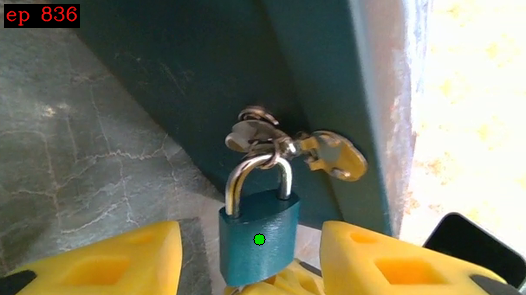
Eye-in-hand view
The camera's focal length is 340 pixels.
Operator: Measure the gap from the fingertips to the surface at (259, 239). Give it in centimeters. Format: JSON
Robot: {"estimate_cm": 0.6}
